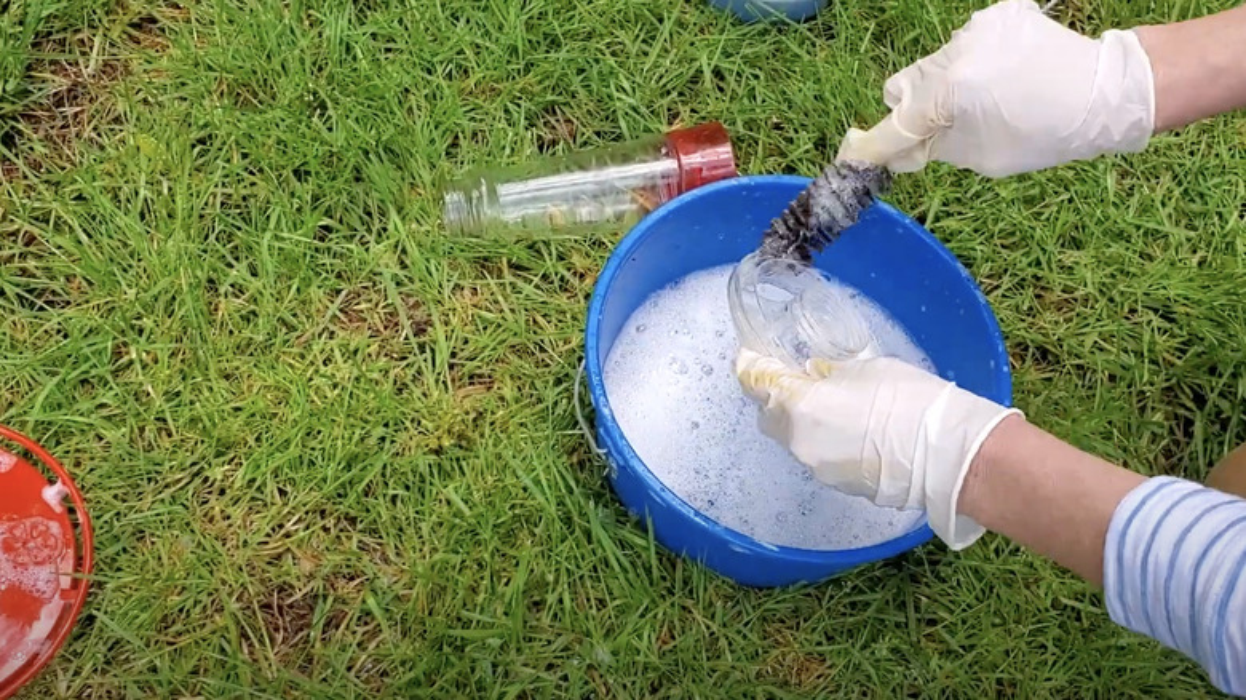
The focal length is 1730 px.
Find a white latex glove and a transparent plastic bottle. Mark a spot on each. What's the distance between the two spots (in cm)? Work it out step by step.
White latex glove: pixel (877, 430), depth ≈ 104.2 cm
Transparent plastic bottle: pixel (591, 182), depth ≈ 135.1 cm
Difference across the image ≈ 25.3 cm
Depth difference = 135.1 − 104.2 = 30.9 cm
Distance = √(difference across the image² + depth difference²) = √(25.3² + 30.9²) = 39.9 cm
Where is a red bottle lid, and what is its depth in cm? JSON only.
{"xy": [702, 155], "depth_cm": 133.4}
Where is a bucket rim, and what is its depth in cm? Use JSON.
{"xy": [642, 469], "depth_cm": 110.7}
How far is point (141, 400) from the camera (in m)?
1.26
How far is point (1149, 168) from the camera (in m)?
1.41
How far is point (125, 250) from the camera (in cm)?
129.9
